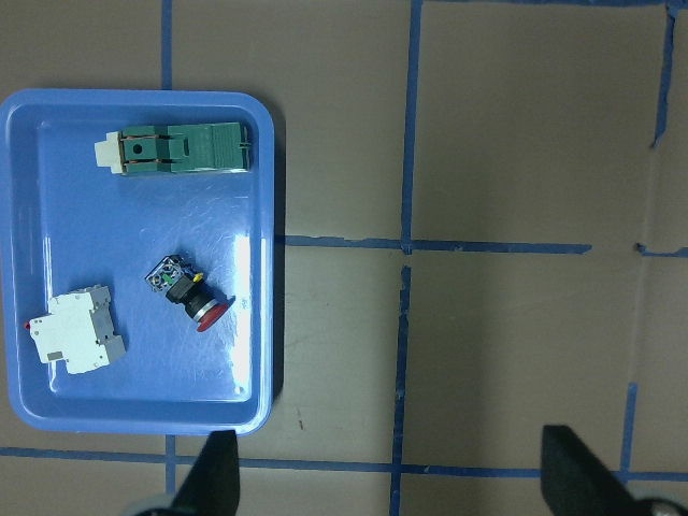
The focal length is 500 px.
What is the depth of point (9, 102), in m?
0.462
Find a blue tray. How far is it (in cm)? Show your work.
Location: (80, 225)
Edge pixels: (137, 91), (137, 432)
Size in pixels = 432 - 91 = 341 px
Physical size ~ 33.4 cm
Distance from the camera = focal length * physical size / size in pixels = 500 * 33.4 / 341 = 49.0 cm
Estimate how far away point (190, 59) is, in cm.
48.3
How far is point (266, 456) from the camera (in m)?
0.529
